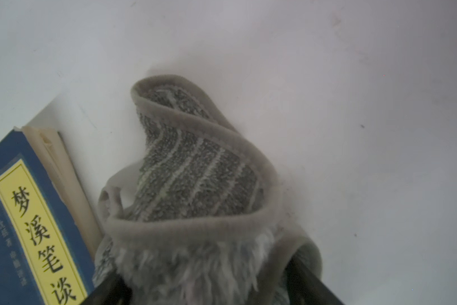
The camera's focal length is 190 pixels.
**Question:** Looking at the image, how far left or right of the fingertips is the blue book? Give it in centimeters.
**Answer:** left by 11.7

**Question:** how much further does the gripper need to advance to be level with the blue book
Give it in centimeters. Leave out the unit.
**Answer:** 1.7

